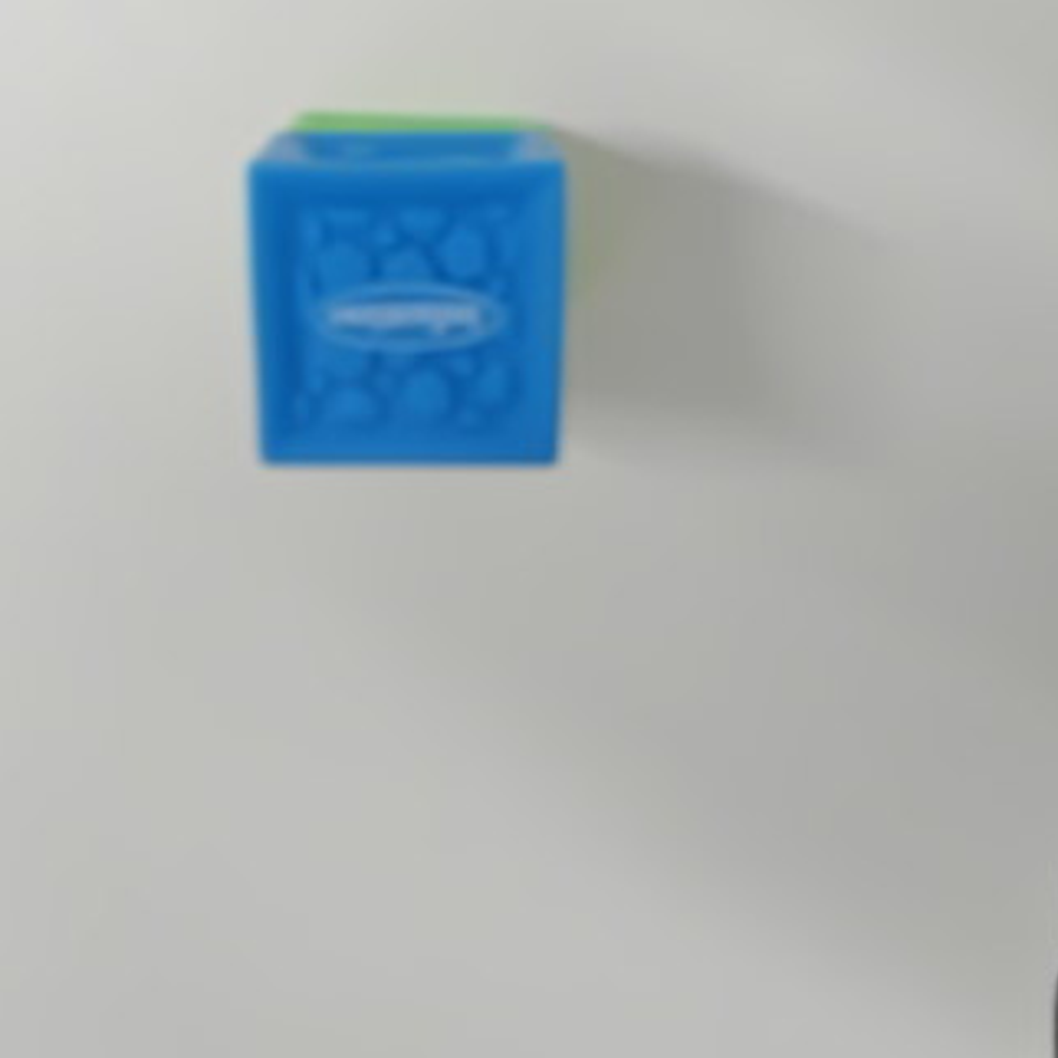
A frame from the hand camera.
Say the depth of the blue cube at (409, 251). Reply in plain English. Approximately 282mm.
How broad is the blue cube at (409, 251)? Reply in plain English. Probably around 52mm.
